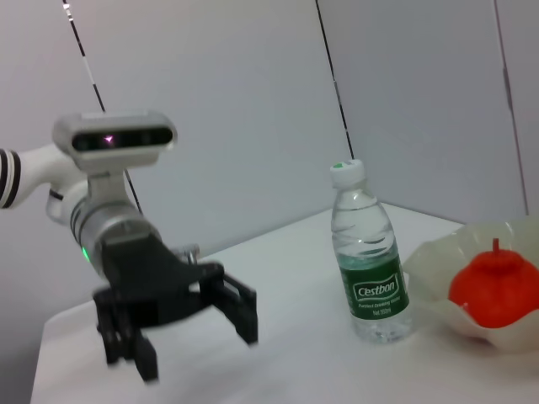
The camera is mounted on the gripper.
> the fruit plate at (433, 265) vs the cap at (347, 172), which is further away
The fruit plate
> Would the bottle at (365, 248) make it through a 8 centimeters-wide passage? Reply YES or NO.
YES
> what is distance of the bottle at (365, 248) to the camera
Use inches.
About 18.8 inches
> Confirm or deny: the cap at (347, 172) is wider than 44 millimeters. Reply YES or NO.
NO
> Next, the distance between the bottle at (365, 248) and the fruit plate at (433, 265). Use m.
About 0.111 meters
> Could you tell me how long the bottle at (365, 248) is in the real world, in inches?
About 7.3 inches
